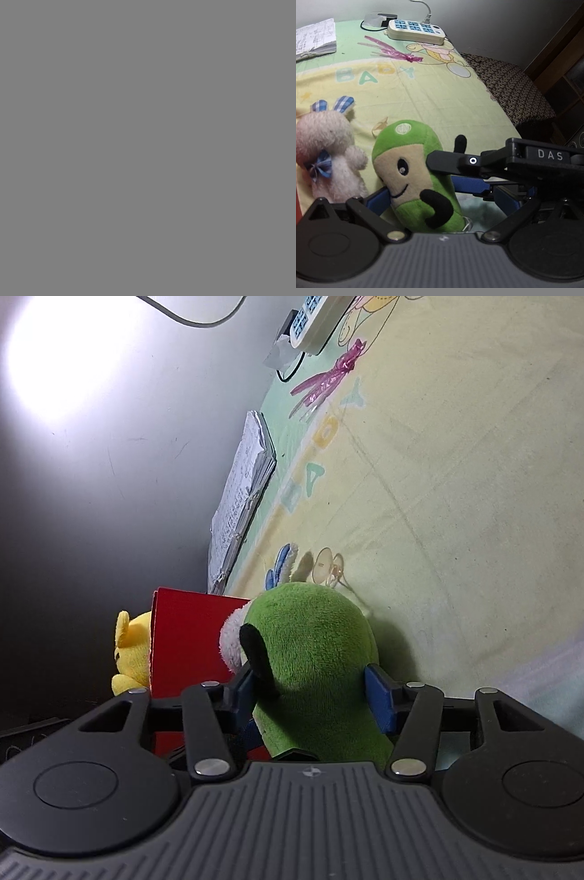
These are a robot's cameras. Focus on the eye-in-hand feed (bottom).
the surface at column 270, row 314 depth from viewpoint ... 41 cm
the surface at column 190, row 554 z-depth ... 85 cm
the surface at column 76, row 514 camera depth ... 68 cm
